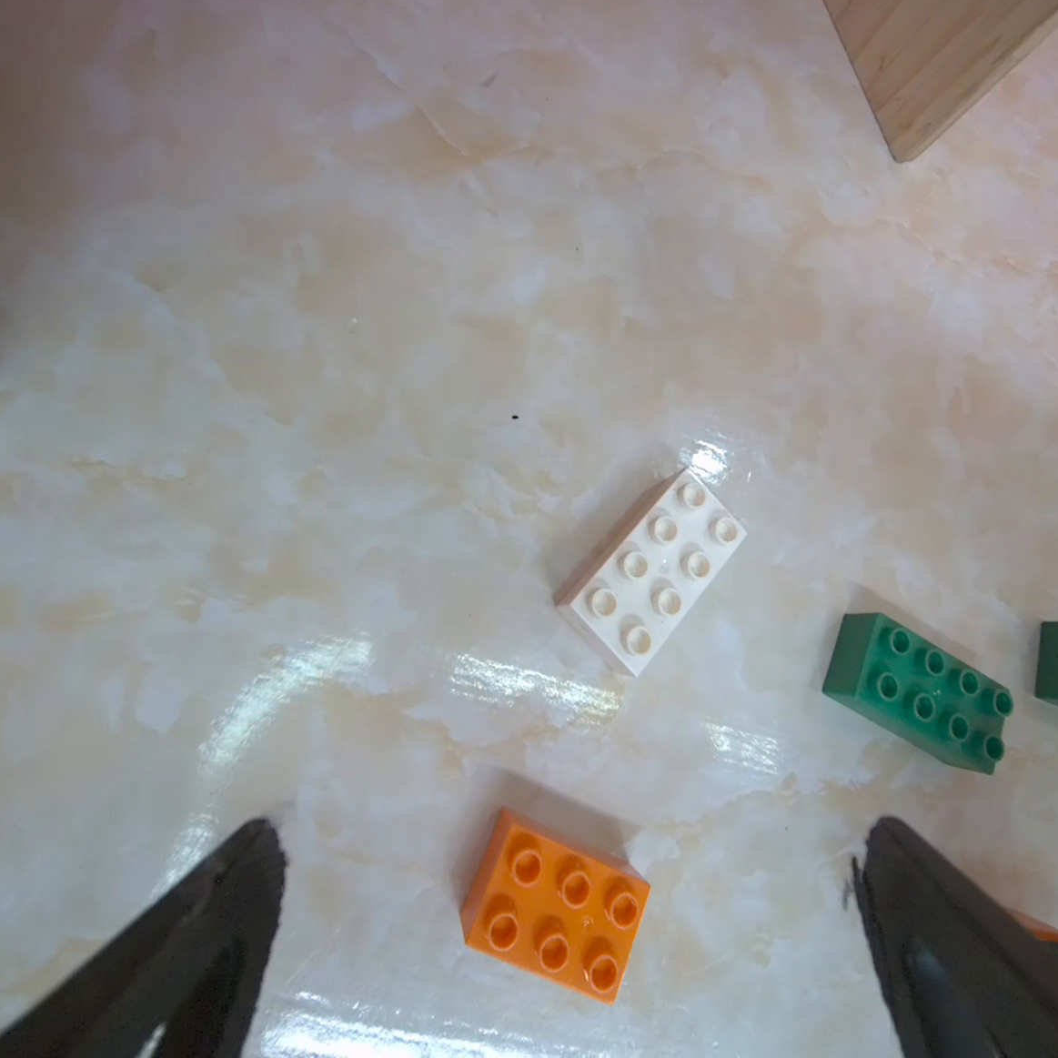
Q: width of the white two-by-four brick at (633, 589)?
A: 3.5 cm
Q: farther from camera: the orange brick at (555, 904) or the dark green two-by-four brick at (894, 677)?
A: the dark green two-by-four brick
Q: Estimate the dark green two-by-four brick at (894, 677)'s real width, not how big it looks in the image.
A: 3.4 cm
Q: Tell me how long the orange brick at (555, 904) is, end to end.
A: 5.1 cm
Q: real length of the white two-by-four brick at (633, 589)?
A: 6.5 cm
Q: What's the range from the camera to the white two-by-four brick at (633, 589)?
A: 20.3 cm
